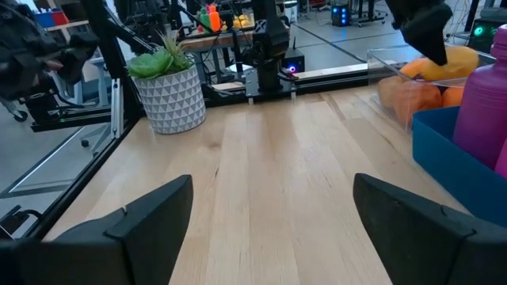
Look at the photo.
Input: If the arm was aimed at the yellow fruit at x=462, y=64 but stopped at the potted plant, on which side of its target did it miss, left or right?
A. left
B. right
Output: A
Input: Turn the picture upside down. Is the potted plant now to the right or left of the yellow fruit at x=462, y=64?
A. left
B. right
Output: B
